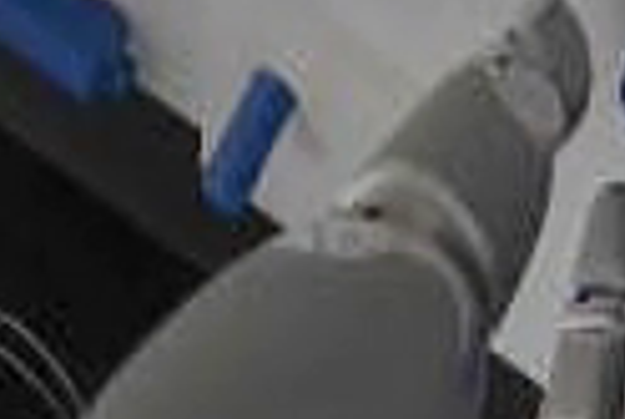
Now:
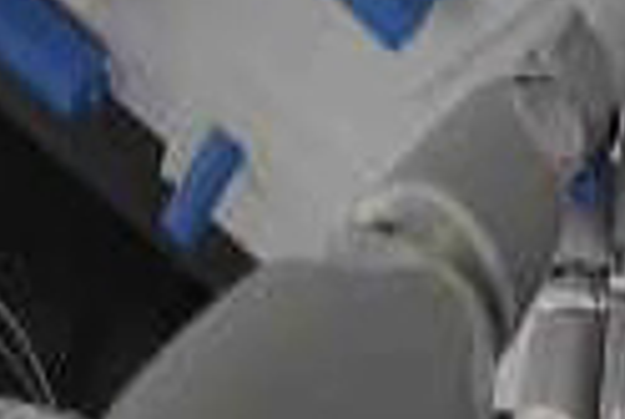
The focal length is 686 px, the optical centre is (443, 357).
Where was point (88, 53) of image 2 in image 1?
[105, 26]
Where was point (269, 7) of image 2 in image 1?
out of view
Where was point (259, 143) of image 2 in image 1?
[312, 76]
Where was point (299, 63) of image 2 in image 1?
out of view
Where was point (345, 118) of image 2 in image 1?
[423, 6]
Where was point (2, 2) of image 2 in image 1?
out of view
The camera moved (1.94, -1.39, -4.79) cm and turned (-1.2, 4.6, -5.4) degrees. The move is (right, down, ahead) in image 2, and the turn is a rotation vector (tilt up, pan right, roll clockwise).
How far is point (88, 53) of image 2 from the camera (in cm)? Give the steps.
Match in image 1: (105, 26)
Lens distortion: too large to triangulate
Depth by eye ≈ 27.2 cm
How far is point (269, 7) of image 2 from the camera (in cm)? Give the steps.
Match in image 1: out of view, so can't triangulate
Depth by eye ≈ 18.0 cm
